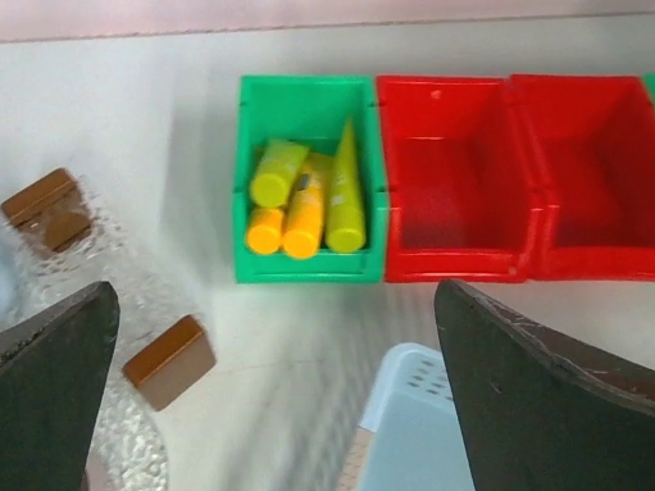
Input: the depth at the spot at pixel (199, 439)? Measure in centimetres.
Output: 41 centimetres
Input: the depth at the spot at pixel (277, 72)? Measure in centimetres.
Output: 60 centimetres
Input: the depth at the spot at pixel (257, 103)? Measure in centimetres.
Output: 50 centimetres
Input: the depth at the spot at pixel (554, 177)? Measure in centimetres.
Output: 55 centimetres
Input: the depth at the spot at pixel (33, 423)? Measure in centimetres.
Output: 10 centimetres
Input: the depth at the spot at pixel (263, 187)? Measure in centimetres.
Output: 41 centimetres
